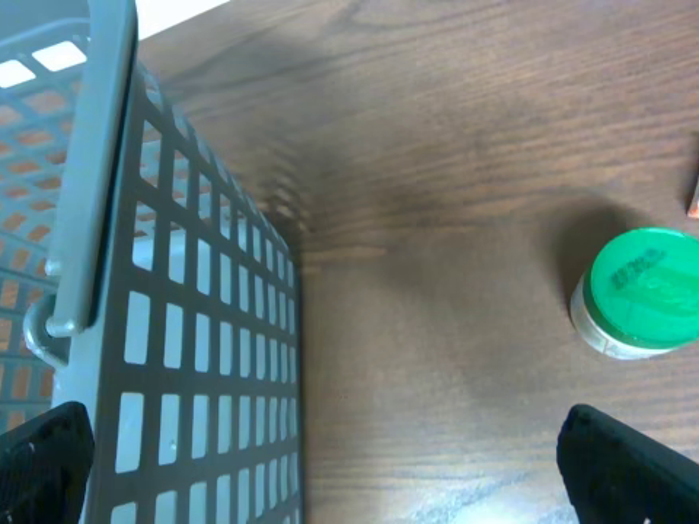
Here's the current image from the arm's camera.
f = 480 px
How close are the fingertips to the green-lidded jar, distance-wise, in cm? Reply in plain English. 23.3 cm away.
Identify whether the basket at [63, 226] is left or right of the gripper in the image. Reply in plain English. Confirmed: left.
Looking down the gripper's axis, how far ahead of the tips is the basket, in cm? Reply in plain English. Approx. 5.3 cm.
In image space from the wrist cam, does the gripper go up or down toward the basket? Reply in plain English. Go up to aim at the basket.
